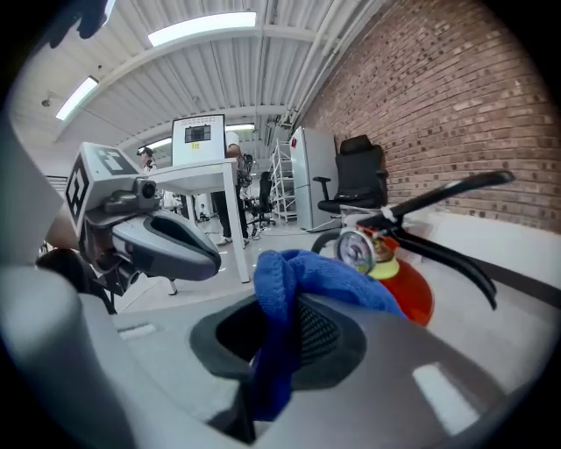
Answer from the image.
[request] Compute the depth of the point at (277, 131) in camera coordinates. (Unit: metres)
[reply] 3.34m
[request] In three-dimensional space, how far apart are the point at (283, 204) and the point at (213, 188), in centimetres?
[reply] 200cm
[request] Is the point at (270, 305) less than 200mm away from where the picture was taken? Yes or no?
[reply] yes
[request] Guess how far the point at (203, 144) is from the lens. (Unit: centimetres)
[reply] 81cm
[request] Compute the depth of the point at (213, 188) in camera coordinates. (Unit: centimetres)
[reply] 125cm
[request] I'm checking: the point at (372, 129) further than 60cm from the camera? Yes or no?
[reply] yes
